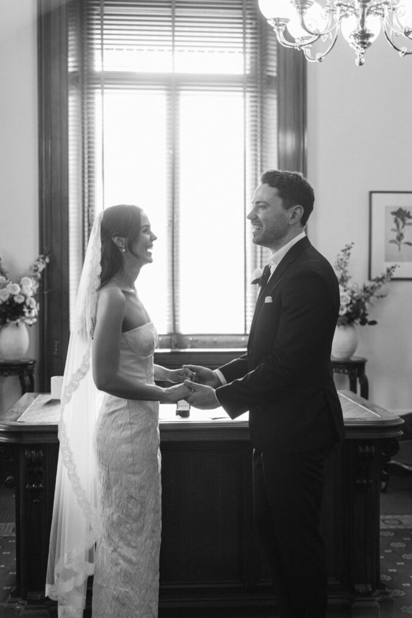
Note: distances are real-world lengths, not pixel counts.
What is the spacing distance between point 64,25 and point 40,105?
0.70 meters

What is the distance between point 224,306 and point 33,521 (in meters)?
3.13

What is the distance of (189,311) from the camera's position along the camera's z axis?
581cm

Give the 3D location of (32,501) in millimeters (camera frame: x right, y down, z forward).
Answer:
(-768, 853, 2982)

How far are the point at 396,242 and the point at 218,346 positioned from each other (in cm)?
177

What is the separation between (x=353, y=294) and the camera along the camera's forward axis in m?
5.33

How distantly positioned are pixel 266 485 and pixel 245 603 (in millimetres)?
964

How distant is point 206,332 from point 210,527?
2.87m

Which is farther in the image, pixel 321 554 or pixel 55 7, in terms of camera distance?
pixel 55 7

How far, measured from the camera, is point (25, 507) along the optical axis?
2.98m

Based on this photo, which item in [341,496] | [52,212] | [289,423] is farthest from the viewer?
[52,212]

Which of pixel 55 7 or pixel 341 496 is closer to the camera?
pixel 341 496

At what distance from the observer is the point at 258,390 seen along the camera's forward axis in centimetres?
233

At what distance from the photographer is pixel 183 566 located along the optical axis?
3.04 metres

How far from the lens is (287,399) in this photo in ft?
7.59

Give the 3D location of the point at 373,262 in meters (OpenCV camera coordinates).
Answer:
(1.44, -0.40, 5.77)

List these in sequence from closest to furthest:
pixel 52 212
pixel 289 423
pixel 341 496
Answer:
pixel 289 423
pixel 341 496
pixel 52 212

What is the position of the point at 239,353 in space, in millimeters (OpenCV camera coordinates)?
(277, 364, 5516)

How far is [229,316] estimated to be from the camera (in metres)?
5.82

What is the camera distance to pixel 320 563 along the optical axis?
7.61ft

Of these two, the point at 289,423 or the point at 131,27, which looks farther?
the point at 131,27

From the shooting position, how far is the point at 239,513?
306 cm

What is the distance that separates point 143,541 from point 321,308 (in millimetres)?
1054
